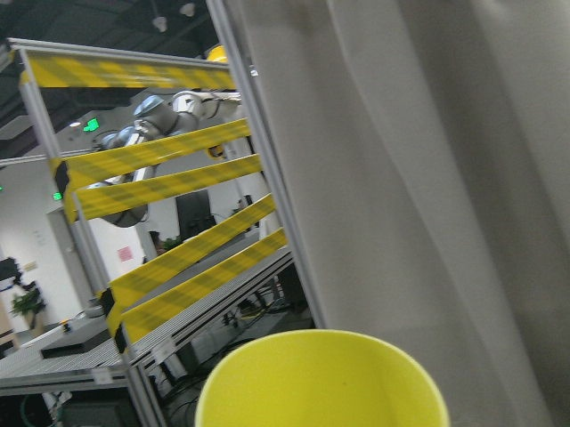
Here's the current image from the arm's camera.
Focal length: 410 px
lens-to-surface at <131, 166> distance (centimeters) = 153
